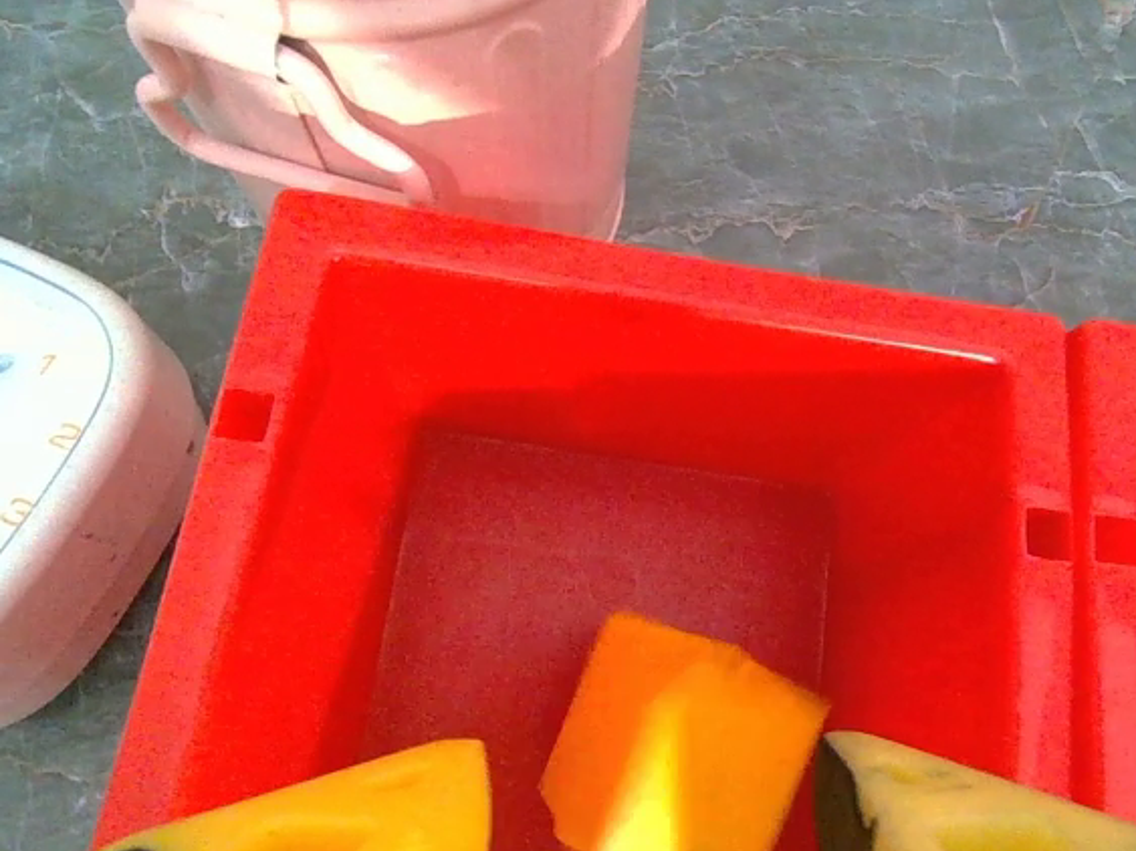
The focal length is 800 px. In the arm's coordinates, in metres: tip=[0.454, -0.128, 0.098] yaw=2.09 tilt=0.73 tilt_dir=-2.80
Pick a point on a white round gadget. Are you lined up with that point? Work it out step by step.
White round gadget: pixel (61, 505)
Spot straight below the gripper: (594, 745)
Error right in the picture ≈ -0.094 m
Error up in the picture ≈ 0.042 m
Picture right, in the arm's axes = (cos(yaw), sin(yaw)) = (cos(2.09), sin(2.09)) = (-0.496, 0.868)
Picture up, in the arm's axes = (-sin(yaw), cos(yaw)) = (-0.868, -0.496)
Move = error right * picture right + error up * picture up = -0.094 * (-0.496, 0.868) + 0.042 * (-0.868, -0.496) = (0.010, -0.102) m
New position = tip + move = (0.454, -0.128) + (0.010, -0.102) = (0.464, -0.230) m
Length of the move = sqrt(0.010^2 + (-0.102)^2) = 0.102 m
Lined up (within 0.02 m)? 0.102 >= 0.02, so no
